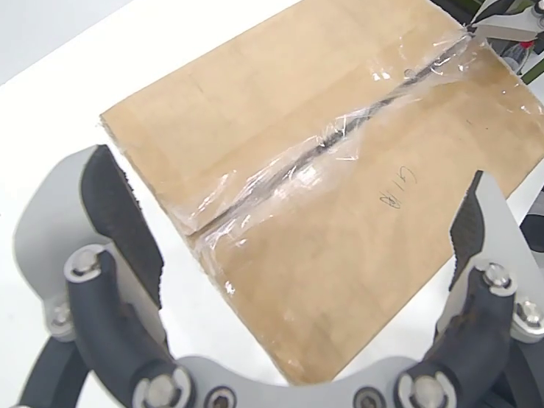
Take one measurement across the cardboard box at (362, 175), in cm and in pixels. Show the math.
Actual size: about 24.0 cm
Opposite edges: (249, 30), (436, 270)
Apparent size = sqrt((436 - 249)^2 + (270 - 30)^2) = 304 px
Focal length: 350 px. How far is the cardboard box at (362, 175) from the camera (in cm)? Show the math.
Depth = focal length * actual size / apparent size = 350 * 24.0 / 304 = 27.6 cm
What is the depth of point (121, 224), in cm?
9.4
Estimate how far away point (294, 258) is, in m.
0.234
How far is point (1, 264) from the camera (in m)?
0.353
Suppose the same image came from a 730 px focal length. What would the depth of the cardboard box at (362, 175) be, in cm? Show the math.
Depth = focal length * actual size / apparent size = 730 * 24.0 / 304 = 57.6 cm
